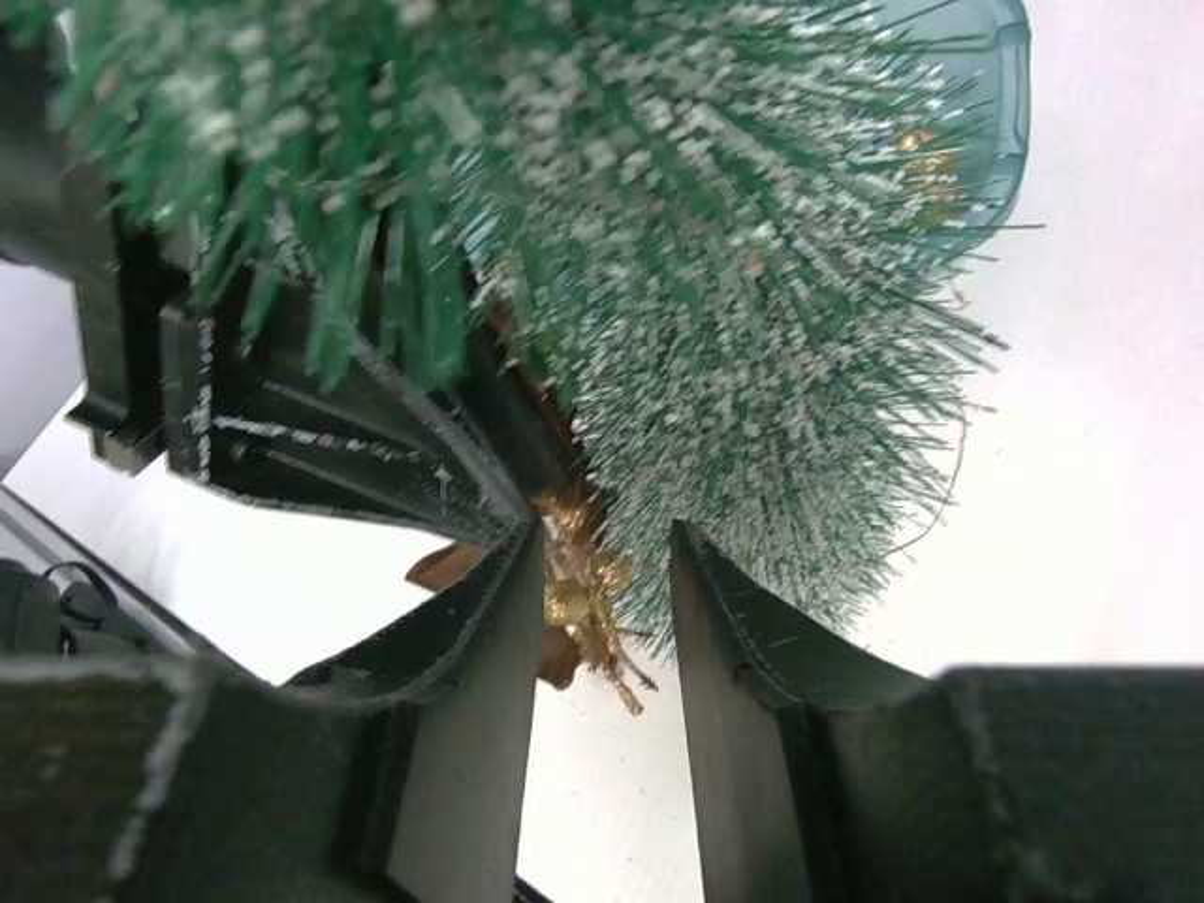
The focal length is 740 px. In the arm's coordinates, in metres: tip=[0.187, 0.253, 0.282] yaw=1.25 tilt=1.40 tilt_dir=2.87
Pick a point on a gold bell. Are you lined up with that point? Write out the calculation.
Gold bell: at (574, 586)
Going straight down, the gripper lands at: (768, 732)
Error right in the picture ~ -0.032 m
Error up in the picture ~ 0.016 m
Picture right, in the arm's axes = (cos(yaw), sin(yaw)) = (cos(1.25), sin(1.25)) = (0.315, 0.949)
Picture up, in the arm's axes = (-sin(yaw), cos(yaw)) = (-0.949, 0.315)
Move = error right * picture right + error up * picture up = -0.032 * (0.315, 0.949) + 0.016 * (-0.949, 0.315) = (-0.025, -0.025) m
Goal = tip + move = (0.187, 0.253) + (-0.025, -0.025) = (0.162, 0.228) m
Length of the move = sqrt((-0.025)**2 + (-0.025)**2) = 0.035 m
Lined up (within 0.02 m)? 0.035 >= 0.02, so no
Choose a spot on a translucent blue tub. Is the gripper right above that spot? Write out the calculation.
Translucent blue tub: at (988, 95)
Going straight down, the gripper lands at: (768, 732)
Error right in the picture ~ 0.171 m
Error up in the picture ~ 0.334 m
Picture right, in the arm's axes = (cos(yaw), sin(yaw)) = (cos(1.25), sin(1.25)) = (0.315, 0.949)
Picture up, in the arm's axes = (-sin(yaw), cos(yaw)) = (-0.949, 0.315)
Move = error right * picture right + error up * picture up = 0.171 * (0.315, 0.949) + 0.334 * (-0.949, 0.315) = (-0.263, 0.267) m
Goal = tip + move = (0.187, 0.253) + (-0.263, 0.267) = (-0.076, 0.520) m
Length of the move = sqrt((-0.263)**2 + 0.267**2) = 0.375 m
Lined up (within 0.02 m)? 0.375 >= 0.02, so no
